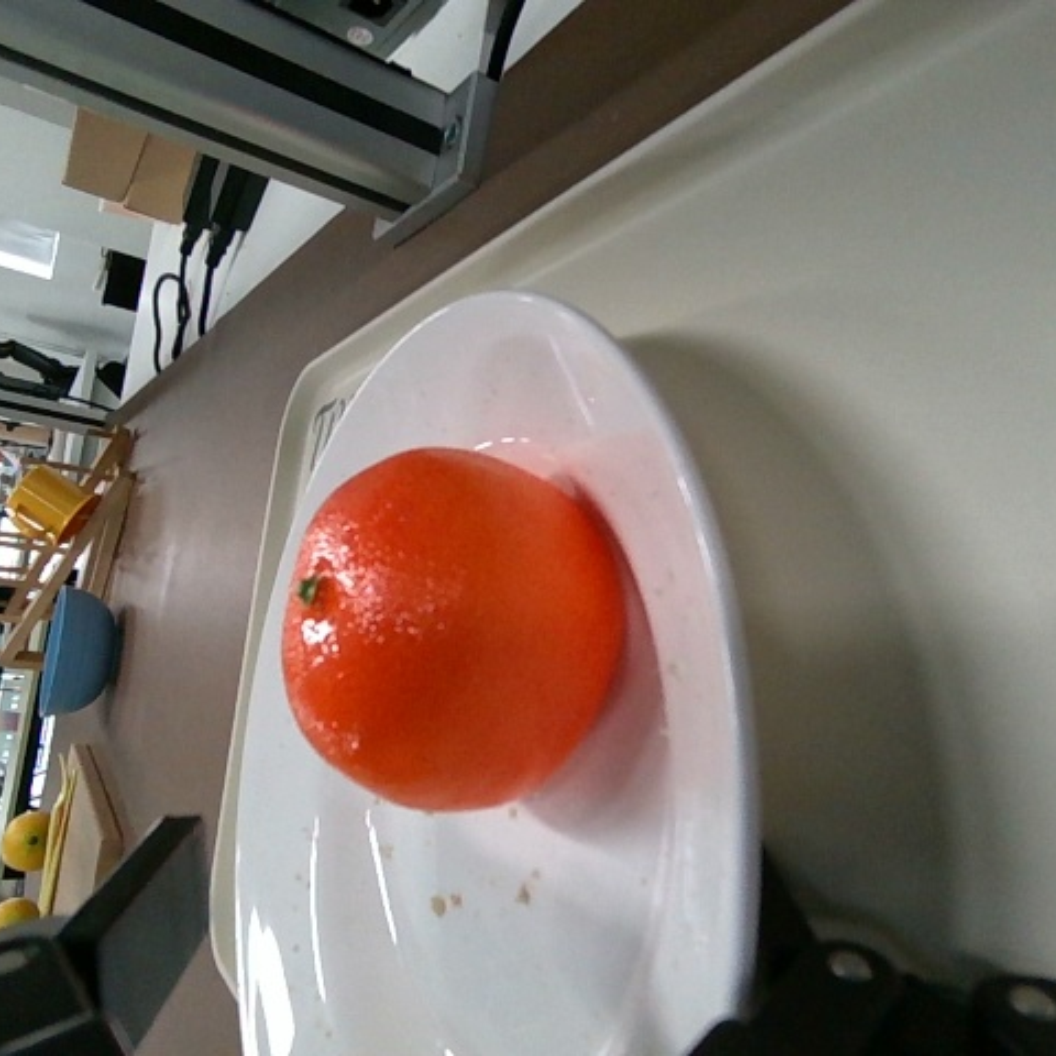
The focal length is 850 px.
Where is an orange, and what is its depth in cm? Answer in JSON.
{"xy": [456, 606], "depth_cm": 15.0}
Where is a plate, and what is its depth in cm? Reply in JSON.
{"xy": [577, 918], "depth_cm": 17.3}
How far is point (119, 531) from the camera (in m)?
0.991
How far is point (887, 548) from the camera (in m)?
0.134
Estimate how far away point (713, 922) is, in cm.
11.6
